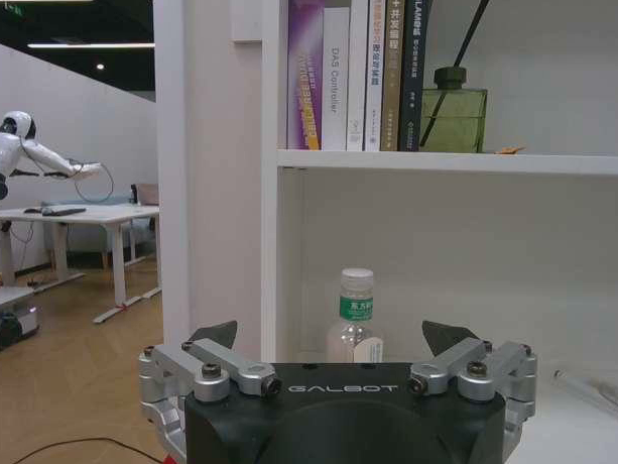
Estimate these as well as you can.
the spot at pixel 8,197 z distance from camera ... 3.494 m
farther of the bottle at 354,318 and the spot at pixel 531,193 ... the spot at pixel 531,193
extra depth of the spot at pixel 102,30 over the spot at pixel 64,308 ... 2.872 m
the spot at pixel 211,189 z distance from camera ... 0.707 m
the spot at pixel 611,307 distance from lens ... 0.656 m
depth at the spot at pixel 595,334 ... 0.665 m
the bottle at 354,318 to the spot at pixel 8,197 straight line ... 4.083 m
